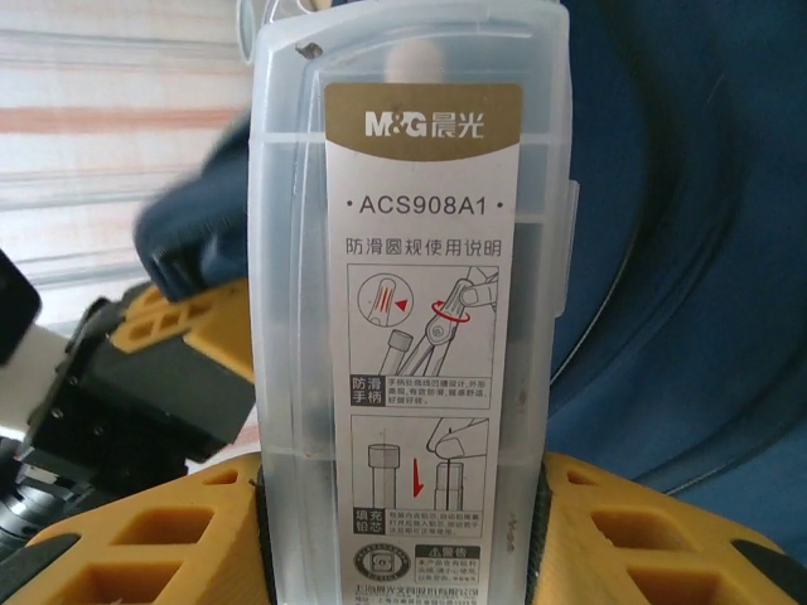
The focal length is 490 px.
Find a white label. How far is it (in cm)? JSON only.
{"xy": [421, 230], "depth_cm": 6.9}
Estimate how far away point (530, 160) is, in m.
0.069
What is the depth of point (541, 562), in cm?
7.9
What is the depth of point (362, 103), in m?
0.067
